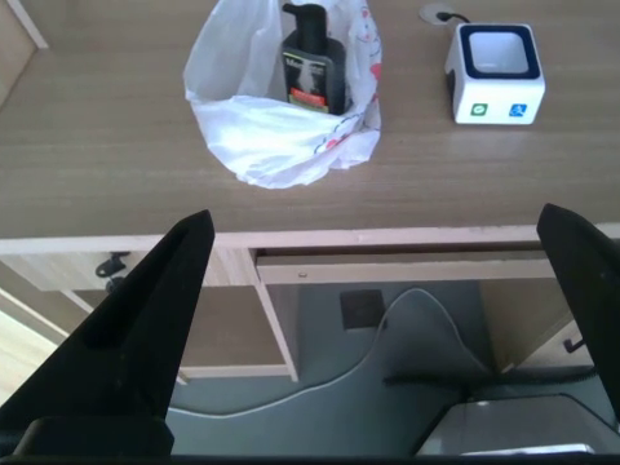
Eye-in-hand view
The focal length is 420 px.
- camera-to-spot at pixel <562, 134> distance (centimetres): 49.6
- the spot at pixel <366, 123> z distance from camera (centimetres): 46.6
- the spot at pixel <257, 67> depth estimate (centimetres): 55.3
- the spot at pixel <120, 153> distance from lens (centimetres): 50.9
